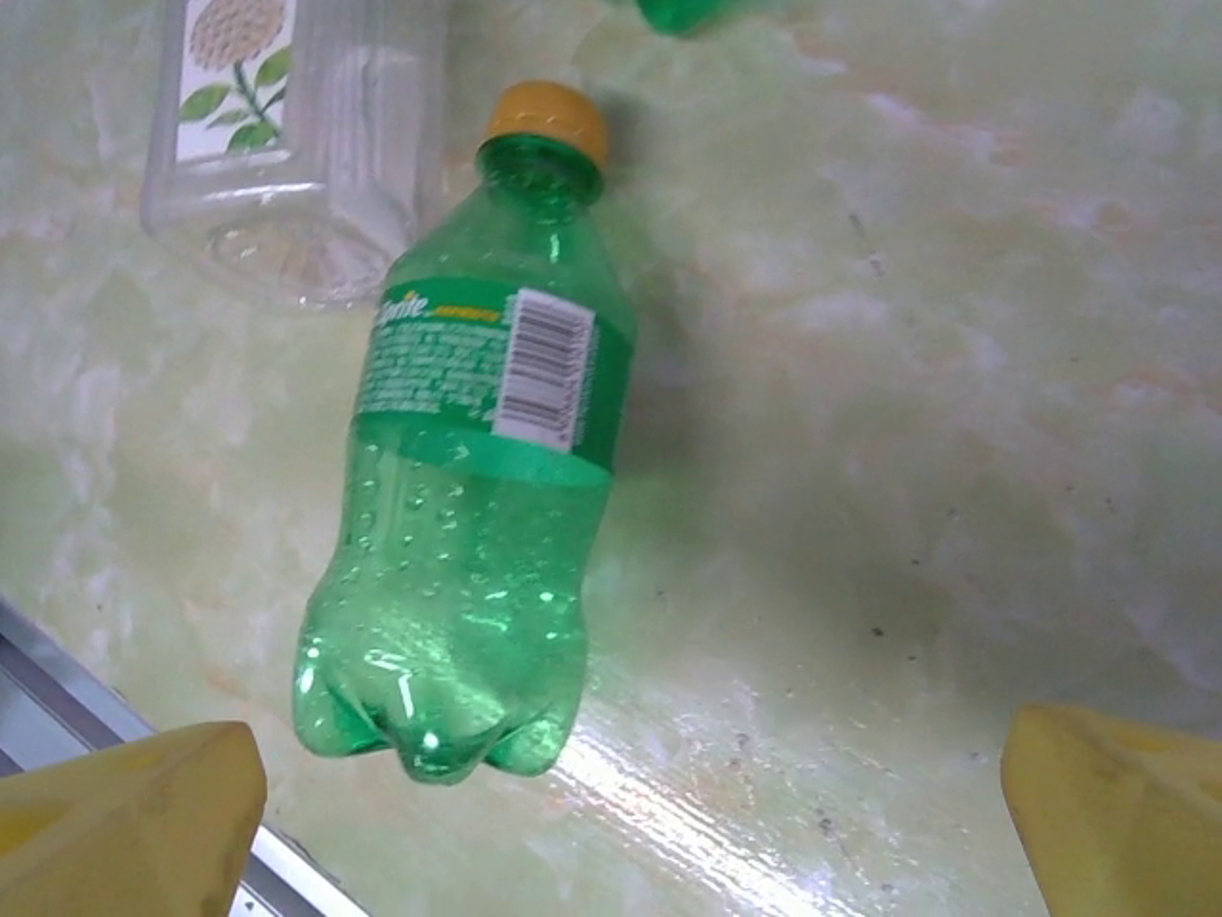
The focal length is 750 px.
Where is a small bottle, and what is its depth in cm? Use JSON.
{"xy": [294, 170], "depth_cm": 16.1}
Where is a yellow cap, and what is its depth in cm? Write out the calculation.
Position in the image: (548, 109)
Endpoints: (499, 105), (608, 133)
Span in pixels = sqrt((608 - 499)**2 + (133 - 105)**2) = 113 px
Physical span ~ 2.8 cm
Depth = focal length * physical span / span in pixels = 750 * 2.8 / 113 = 18.6 cm
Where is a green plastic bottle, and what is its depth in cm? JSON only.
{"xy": [443, 631], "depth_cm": 14.6}
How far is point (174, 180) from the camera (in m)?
0.163
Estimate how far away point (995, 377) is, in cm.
17.7
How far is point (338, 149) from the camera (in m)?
0.166
